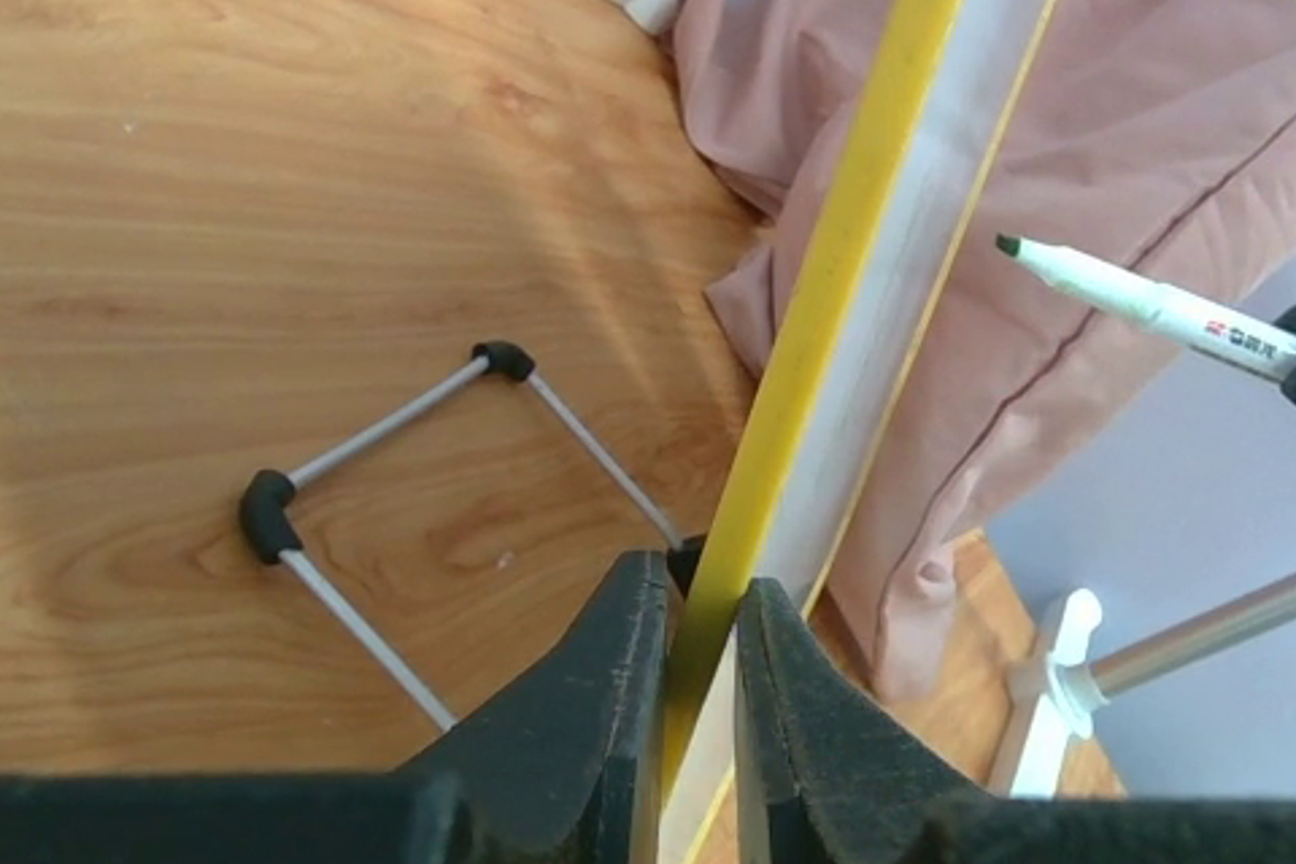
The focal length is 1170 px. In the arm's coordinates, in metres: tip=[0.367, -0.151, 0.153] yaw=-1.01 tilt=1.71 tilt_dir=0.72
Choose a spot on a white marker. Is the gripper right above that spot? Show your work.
White marker: pixel (1213, 330)
Where the gripper would land: (701, 589)
Error right in the image ~ 0.071 m
Error up in the image ~ 0.082 m
Image right, in the arm's axes = (cos(yaw), sin(yaw)) = (cos(-1.01), sin(-1.01)) = (0.532, -0.847)
Image up, in the arm's axes = (-sin(yaw), cos(yaw)) = (0.847, 0.532)
Move = error right * image right + error up * image up = 0.071 * (0.532, -0.847) + 0.082 * (0.847, 0.532) = (0.107, -0.017) m
Target = tip + move = (0.367, -0.151) + (0.107, -0.017) = (0.474, -0.168) m
Length of the move = sqrt(0.107**2 + (-0.017)**2) = 0.108 m
Lined up (within 0.02 m)? 0.108 >= 0.02, so no
